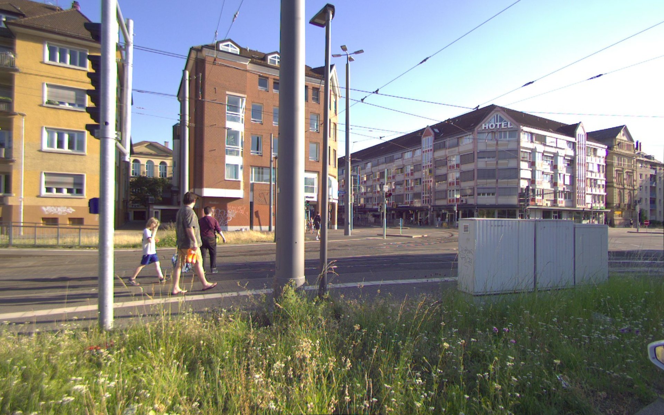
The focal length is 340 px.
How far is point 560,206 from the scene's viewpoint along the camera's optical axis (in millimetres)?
61778

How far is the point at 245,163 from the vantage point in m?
35.4

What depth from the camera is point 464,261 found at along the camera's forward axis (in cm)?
508

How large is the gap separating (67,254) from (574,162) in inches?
3042

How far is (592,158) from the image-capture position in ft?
227

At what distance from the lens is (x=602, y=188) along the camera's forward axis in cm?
7451

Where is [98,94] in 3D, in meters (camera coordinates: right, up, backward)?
(-2.93, 1.37, -4.24)

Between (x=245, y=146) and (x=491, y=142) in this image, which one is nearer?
(x=245, y=146)

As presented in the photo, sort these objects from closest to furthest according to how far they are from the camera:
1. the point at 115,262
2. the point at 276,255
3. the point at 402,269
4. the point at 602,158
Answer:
the point at 276,255, the point at 402,269, the point at 115,262, the point at 602,158

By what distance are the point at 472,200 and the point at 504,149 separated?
9516mm

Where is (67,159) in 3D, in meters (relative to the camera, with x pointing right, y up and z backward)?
(-21.09, 3.86, -26.86)

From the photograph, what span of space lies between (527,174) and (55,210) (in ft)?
208

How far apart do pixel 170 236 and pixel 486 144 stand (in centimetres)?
6022

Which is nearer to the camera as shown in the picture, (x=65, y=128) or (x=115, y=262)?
(x=115, y=262)

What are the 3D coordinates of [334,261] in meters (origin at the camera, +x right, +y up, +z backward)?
(-0.01, -1.52, -10.36)

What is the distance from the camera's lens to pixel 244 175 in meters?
35.3

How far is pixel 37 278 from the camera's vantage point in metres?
7.20

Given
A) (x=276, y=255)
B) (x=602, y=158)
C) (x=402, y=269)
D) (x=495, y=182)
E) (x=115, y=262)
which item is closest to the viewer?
(x=276, y=255)

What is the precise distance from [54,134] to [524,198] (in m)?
58.3

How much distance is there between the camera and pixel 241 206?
3511 cm

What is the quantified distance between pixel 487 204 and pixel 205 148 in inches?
1821

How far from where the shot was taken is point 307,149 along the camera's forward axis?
150 ft
